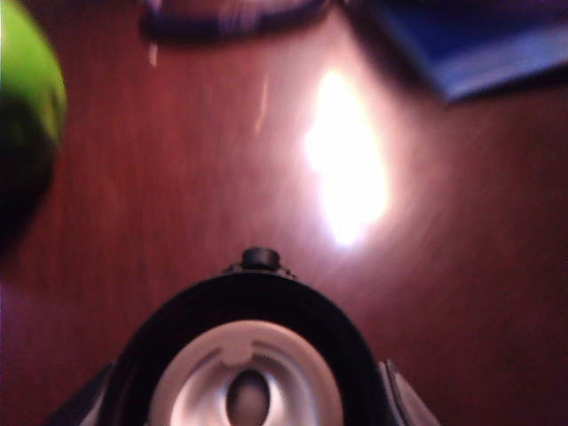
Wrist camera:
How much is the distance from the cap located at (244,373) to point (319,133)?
In the real scene, the cap located at (244,373) and point (319,133) are separated by 13.6 centimetres, point to point.
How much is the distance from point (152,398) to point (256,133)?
In the real scene, point (152,398) and point (256,133) are separated by 13.9 centimetres, point to point.
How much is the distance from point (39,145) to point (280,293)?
In the real scene, point (39,145) and point (280,293) are separated by 11.6 centimetres, point to point.
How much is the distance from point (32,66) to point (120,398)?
In the real scene, point (32,66) and point (120,398) are separated by 11.7 centimetres, point to point.
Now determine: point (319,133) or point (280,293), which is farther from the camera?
Of the two, point (319,133) and point (280,293), the farther is point (319,133).
